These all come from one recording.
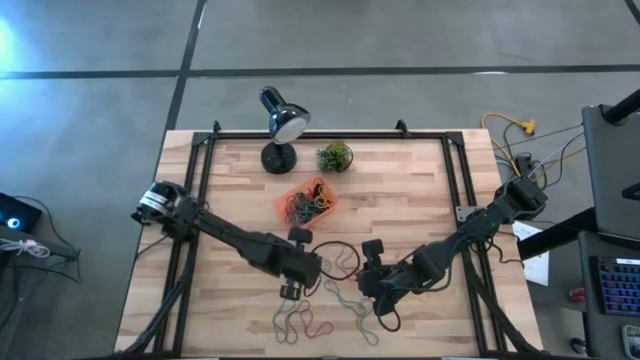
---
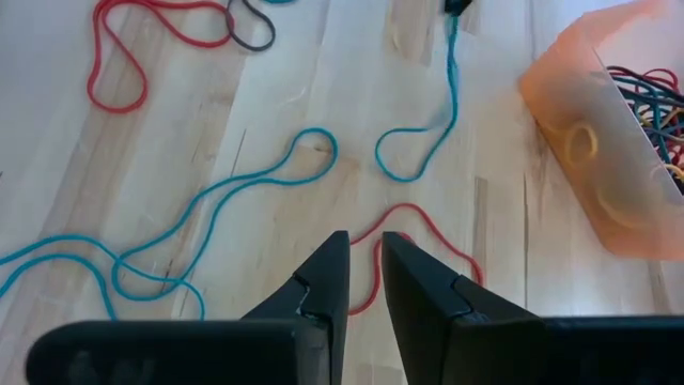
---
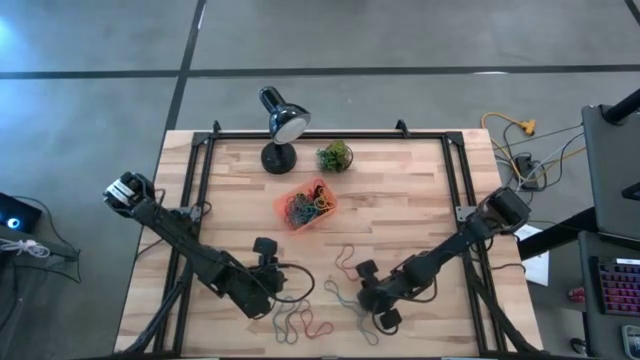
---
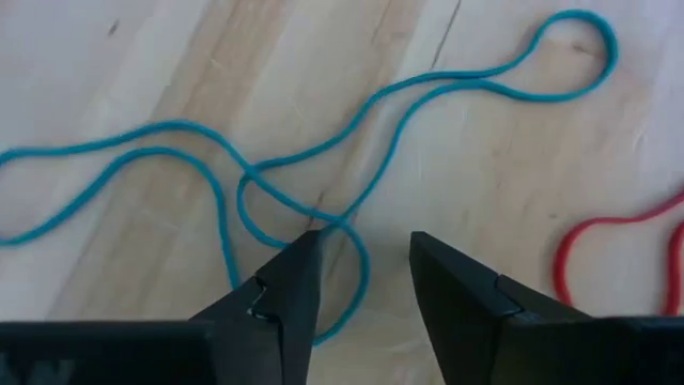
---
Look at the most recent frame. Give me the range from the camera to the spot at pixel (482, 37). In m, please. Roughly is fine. From the look of it, the spot at pixel (482, 37) is 0.13 m from the camera.
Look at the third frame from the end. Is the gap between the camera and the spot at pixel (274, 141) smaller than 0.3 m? yes
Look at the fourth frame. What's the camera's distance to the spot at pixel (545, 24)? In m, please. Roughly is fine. The range from the camera to the spot at pixel (545, 24) is 0.13 m.
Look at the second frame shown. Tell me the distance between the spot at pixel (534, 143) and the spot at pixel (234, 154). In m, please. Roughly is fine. The distance separating the spot at pixel (534, 143) and the spot at pixel (234, 154) is roughly 0.23 m.
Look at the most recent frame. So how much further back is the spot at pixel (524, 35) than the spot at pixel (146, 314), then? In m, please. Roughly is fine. Compared with the spot at pixel (146, 314), the spot at pixel (524, 35) is farther from the lens by 0.02 m.
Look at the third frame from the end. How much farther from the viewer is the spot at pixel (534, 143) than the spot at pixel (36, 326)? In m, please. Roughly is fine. The spot at pixel (534, 143) is farther from the camera than the spot at pixel (36, 326) by 0.12 m.
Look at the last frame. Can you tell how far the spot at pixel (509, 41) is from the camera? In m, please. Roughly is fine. The camera sees the spot at pixel (509, 41) at a depth of 0.13 m.
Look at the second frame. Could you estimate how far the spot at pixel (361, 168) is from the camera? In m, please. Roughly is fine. Along the camera's viewing axis, the spot at pixel (361, 168) is 0.23 m out.
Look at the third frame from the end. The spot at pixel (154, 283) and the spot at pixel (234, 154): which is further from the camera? As for the spot at pixel (154, 283) and the spot at pixel (234, 154), the farther away is the spot at pixel (234, 154).
